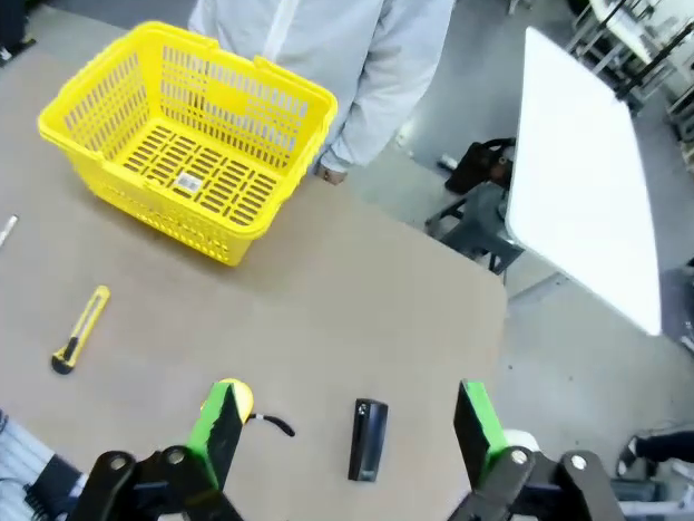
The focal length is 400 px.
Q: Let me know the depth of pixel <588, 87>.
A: about 4.3 feet
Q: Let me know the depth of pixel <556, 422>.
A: about 5.6 feet
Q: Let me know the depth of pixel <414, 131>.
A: about 7.1 feet
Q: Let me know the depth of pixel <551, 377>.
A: about 5.9 feet
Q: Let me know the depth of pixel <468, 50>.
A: about 9.0 feet
